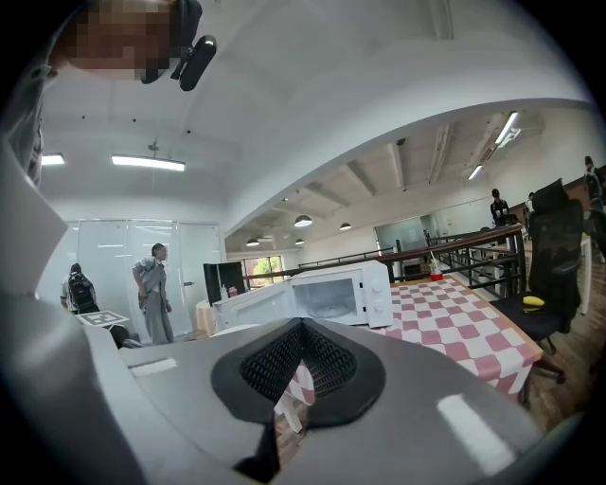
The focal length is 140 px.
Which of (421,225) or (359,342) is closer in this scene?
(359,342)

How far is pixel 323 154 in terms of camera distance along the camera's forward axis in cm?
148.0

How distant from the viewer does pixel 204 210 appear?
2.735 m

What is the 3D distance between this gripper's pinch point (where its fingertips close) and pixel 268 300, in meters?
0.455

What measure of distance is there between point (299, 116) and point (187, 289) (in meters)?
3.576

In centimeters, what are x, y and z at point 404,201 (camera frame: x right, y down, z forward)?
(358.9, -155.6, 437.0)

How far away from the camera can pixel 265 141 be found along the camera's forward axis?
2112 mm

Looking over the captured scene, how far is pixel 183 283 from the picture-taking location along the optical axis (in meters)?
2.239

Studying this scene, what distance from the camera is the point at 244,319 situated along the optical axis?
0.393m

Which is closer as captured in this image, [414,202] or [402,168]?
[402,168]

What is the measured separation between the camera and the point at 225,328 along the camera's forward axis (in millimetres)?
319

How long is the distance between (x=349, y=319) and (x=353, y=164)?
405.1 cm

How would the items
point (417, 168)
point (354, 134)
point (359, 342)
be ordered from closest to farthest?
point (359, 342), point (354, 134), point (417, 168)

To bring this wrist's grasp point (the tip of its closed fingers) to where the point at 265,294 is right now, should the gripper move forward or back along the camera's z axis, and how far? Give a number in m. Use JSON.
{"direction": "forward", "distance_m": 0.386}

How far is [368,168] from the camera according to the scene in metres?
3.681

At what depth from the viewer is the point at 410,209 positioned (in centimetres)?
426.4

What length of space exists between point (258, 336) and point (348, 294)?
805 mm

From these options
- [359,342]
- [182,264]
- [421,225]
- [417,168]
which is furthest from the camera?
[421,225]

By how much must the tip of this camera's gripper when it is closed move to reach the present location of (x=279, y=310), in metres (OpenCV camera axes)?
(-0.094, 0.219, 0.452)

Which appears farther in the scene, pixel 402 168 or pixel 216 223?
pixel 402 168

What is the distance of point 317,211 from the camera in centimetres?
544.6

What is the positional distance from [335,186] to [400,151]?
214.2 cm

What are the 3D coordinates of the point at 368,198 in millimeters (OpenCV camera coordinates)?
(2496, -1792, 5098)

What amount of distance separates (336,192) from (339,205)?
21.75 inches

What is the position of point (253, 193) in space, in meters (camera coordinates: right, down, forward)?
(-0.893, -0.900, 2.356)

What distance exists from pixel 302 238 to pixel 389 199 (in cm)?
361.0

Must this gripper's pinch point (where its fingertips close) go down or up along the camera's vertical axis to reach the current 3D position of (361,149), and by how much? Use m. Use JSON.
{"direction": "up", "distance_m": 1.054}
